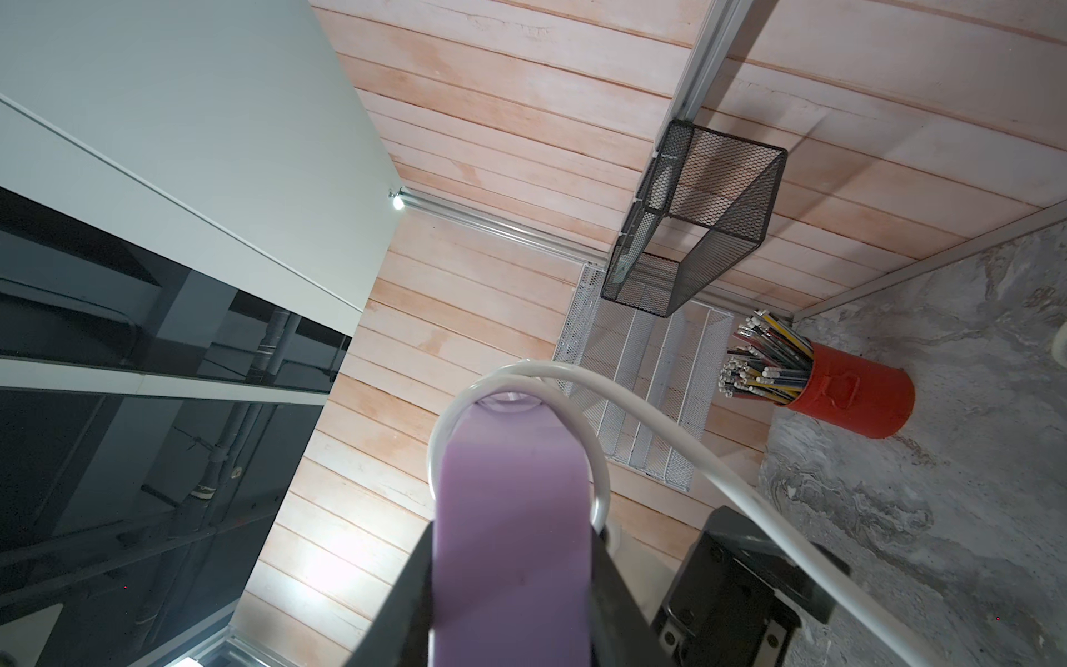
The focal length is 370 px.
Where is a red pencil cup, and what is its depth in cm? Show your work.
Position in the image: (857, 394)
Opposite edges: (843, 427), (866, 360)
Apparent size = sqrt((866 - 843)^2 + (427 - 360)^2) = 71 px
Actual size: about 8.5 cm
Distance = focal length * actual size / apparent size = 370 * 8.5 / 71 = 44.3 cm
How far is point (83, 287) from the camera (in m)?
1.635
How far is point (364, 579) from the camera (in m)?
0.808
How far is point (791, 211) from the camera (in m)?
0.542
